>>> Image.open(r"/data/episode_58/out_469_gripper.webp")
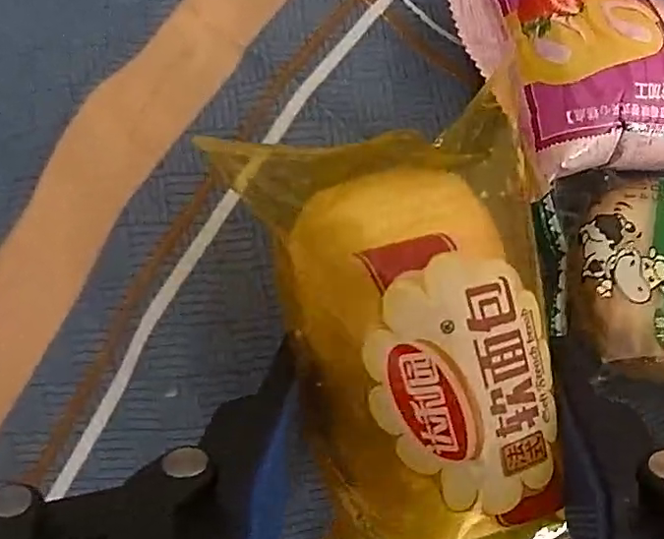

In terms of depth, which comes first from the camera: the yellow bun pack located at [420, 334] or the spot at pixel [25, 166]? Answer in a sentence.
That would be the yellow bun pack located at [420, 334].
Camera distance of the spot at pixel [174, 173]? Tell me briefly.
14.2cm from the camera.
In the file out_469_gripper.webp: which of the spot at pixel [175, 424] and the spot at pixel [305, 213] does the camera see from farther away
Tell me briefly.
The spot at pixel [175, 424], I'd say.
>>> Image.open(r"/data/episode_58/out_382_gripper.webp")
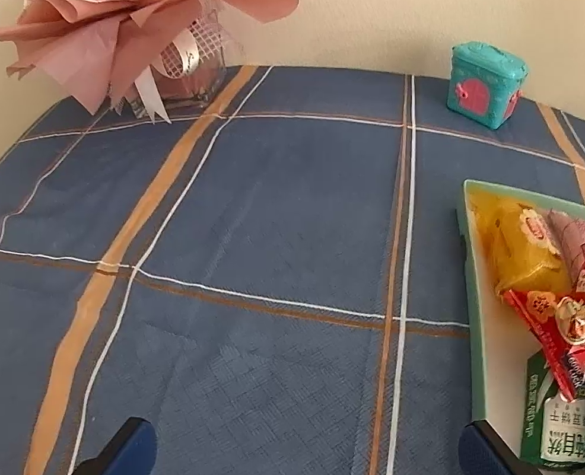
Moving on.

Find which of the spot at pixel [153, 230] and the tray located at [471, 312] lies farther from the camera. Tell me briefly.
The spot at pixel [153, 230], by depth.
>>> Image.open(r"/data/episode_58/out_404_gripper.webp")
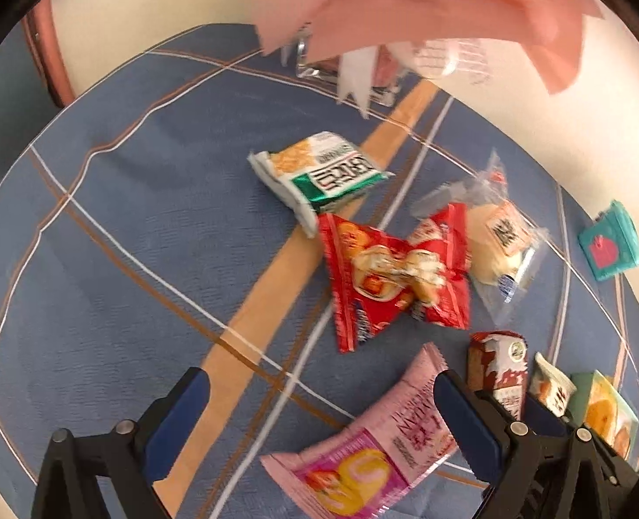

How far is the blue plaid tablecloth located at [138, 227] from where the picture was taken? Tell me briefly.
14.9cm.
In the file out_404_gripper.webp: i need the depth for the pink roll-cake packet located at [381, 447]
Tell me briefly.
9.4cm from the camera.
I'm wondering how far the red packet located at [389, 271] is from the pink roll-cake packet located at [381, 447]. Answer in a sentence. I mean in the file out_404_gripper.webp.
It's about 8.0cm.
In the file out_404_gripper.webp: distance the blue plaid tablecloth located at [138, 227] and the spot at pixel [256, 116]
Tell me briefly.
About 13.3cm.
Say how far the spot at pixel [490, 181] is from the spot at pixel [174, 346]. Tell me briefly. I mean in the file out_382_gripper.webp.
roughly 30.6cm
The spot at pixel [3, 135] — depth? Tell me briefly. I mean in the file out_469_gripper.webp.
13.9cm.
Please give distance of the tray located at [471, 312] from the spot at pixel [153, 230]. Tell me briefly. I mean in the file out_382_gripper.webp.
~25.7cm
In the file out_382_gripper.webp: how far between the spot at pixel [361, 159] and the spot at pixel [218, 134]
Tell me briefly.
Close to 15.8cm.
